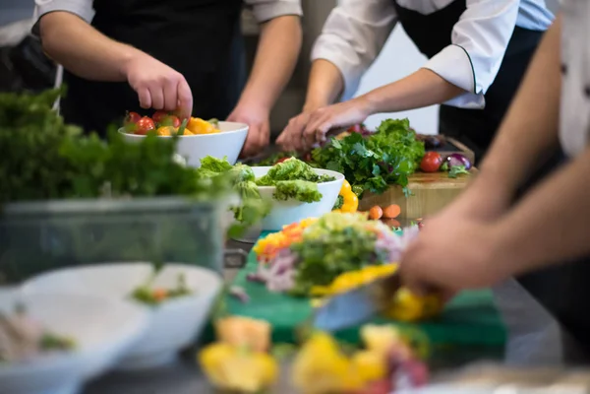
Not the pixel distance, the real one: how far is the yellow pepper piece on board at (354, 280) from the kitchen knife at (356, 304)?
around 0.06 m

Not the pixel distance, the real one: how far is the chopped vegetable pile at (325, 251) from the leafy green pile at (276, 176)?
around 0.45 m

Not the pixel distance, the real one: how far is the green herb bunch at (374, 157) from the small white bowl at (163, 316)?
around 0.91 m

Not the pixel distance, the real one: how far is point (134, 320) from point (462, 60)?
around 1.27 m

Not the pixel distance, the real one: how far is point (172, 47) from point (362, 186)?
around 0.69 m

